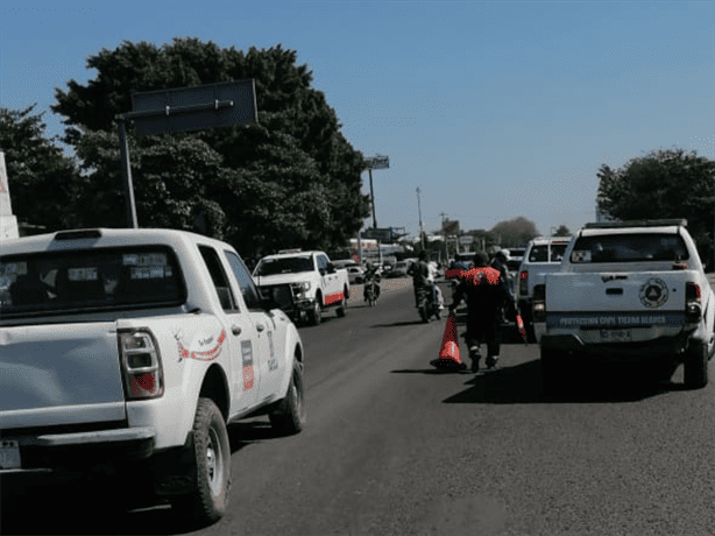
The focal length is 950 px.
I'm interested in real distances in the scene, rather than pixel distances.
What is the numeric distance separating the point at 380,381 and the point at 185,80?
121 ft

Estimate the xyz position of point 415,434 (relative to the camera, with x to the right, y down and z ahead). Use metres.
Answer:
(0.52, 1.51, 8.62)

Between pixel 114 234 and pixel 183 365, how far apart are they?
4.32ft

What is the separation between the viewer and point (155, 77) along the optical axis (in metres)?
46.3

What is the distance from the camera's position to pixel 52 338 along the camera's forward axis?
5141mm

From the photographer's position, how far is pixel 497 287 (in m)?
13.2

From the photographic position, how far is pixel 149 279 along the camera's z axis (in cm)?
644

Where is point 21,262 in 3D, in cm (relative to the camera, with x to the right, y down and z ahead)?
(-226, -4, 638)

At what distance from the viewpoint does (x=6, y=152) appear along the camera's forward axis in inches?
2036

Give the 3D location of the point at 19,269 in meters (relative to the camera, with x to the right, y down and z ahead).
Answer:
(-2.27, 0.01, 6.37)

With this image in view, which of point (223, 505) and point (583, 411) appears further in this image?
point (583, 411)

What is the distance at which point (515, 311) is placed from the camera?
51.5ft

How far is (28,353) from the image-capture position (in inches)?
202

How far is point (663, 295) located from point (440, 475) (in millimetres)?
4605

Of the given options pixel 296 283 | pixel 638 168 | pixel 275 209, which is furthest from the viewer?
pixel 638 168

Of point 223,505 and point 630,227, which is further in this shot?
point 630,227

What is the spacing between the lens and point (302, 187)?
46.2 meters

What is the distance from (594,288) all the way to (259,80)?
44.9 metres

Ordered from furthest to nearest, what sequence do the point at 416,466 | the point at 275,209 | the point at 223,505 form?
the point at 275,209
the point at 416,466
the point at 223,505

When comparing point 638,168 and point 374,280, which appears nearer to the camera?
point 374,280

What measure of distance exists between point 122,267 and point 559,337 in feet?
18.8

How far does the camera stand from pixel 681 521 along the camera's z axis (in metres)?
5.46

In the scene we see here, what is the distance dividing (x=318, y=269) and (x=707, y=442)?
20.1 meters
